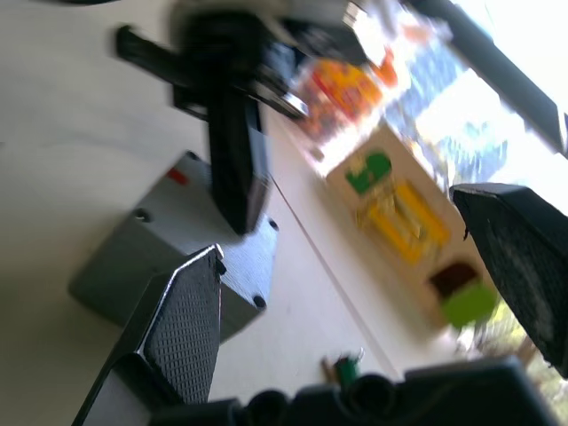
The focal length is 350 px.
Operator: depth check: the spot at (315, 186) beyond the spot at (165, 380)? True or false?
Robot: true
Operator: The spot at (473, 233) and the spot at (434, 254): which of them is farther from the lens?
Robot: the spot at (434, 254)
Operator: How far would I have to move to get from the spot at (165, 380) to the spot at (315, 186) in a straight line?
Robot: 46.2 centimetres
